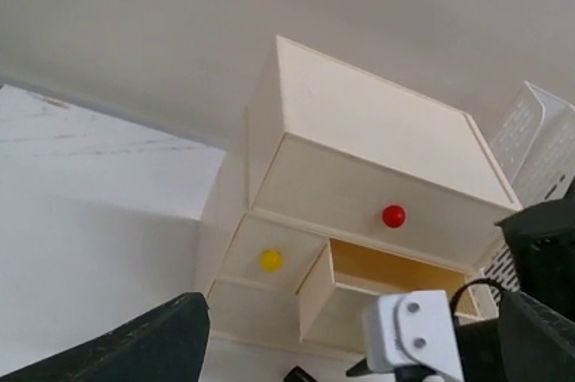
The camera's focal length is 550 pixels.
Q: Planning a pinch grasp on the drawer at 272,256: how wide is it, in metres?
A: 0.070 m
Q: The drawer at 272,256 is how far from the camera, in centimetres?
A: 46.3 cm
